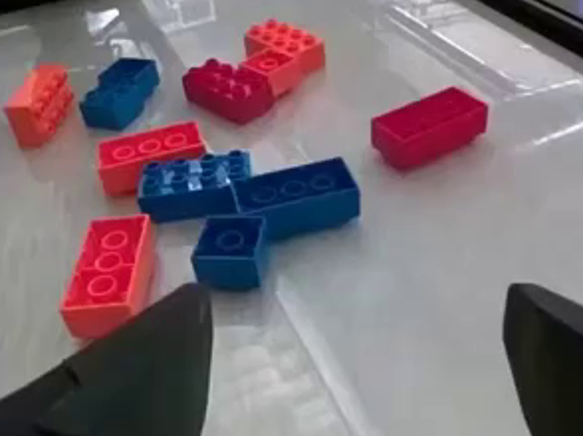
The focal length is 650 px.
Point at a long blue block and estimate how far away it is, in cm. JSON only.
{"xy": [304, 197], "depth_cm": 34.0}
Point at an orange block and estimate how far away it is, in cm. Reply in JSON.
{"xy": [36, 108], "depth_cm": 44.2}
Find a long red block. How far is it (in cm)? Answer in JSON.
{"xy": [437, 123], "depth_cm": 38.2}
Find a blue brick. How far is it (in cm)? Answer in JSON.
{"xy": [185, 185], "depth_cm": 36.0}
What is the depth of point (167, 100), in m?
0.48
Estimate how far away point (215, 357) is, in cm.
29.0
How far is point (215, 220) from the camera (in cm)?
32.3
